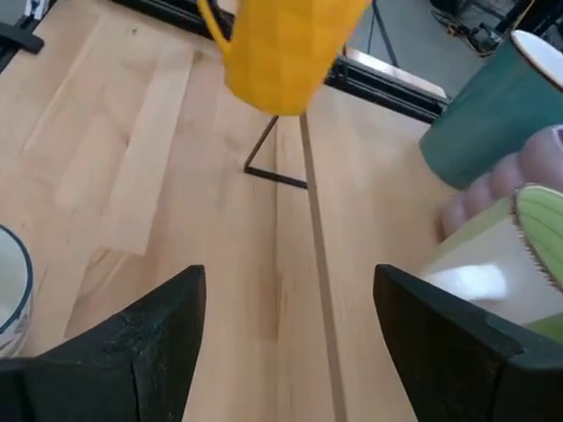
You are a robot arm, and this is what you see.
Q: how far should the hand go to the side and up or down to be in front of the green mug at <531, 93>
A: 196 mm to the right; 41 mm up
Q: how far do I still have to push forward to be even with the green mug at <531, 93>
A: 206 mm
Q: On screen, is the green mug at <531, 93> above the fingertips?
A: yes
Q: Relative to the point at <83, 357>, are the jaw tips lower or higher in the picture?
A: higher
